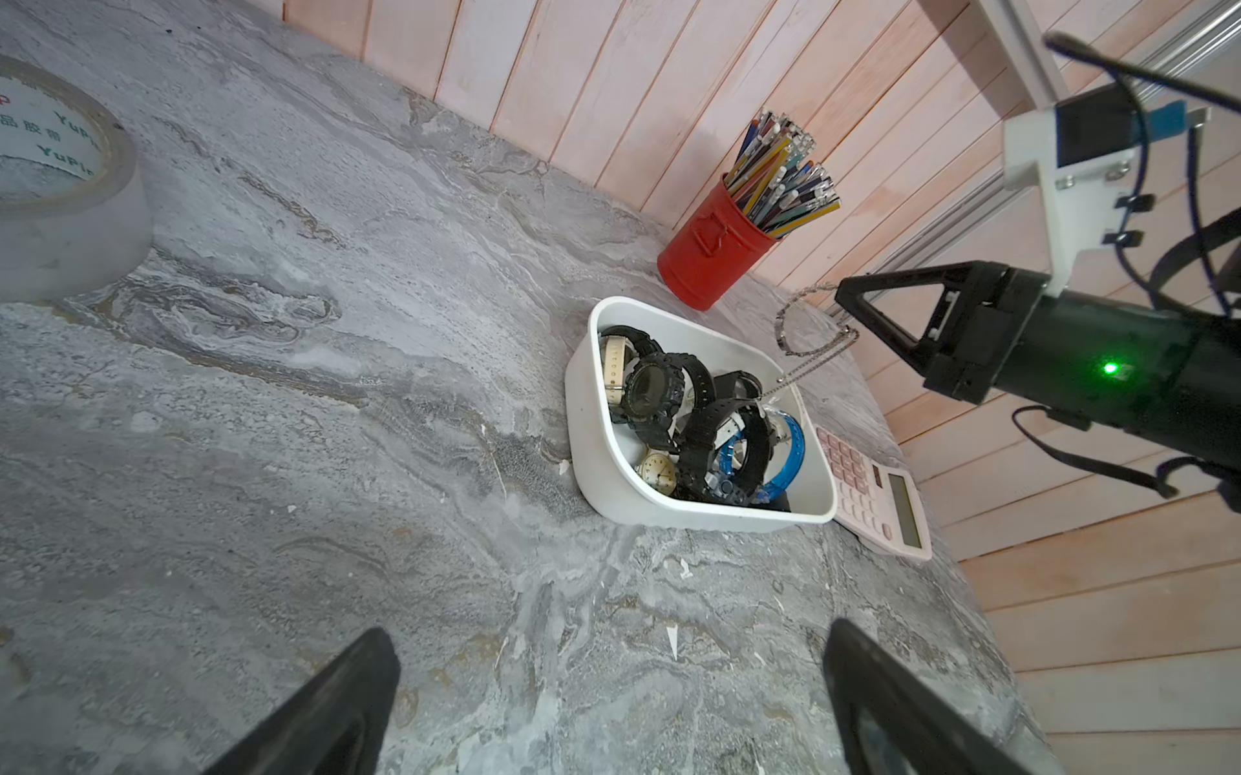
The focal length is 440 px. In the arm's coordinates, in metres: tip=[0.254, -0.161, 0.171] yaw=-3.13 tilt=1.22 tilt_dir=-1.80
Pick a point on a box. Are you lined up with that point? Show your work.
Box: pixel (584, 403)
Going straight down, the gripper lands at: (423, 713)
Gap right in the image ≈ 0.054 m
Gap up in the image ≈ 0.162 m
Image right, in the arm's axes = (cos(yaw), sin(yaw)) = (cos(-3.13), sin(-3.13)) = (-1.000, -0.012)
Image up, in the arm's axes = (-sin(yaw), cos(yaw)) = (0.012, -1.000)
Move = gap right · image right + gap up · image up = 0.054 · (-1.000, -0.012) + 0.162 · (0.012, -1.000) = (-0.052, -0.163) m
Target = tip + move = (0.254, -0.161) + (-0.052, -0.163) = (0.202, -0.324) m
Length of the move = √((-0.052)² + (-0.163)²) = 0.171 m
Lined up (within 0.02 m)? 0.171 ≥ 0.02, so no
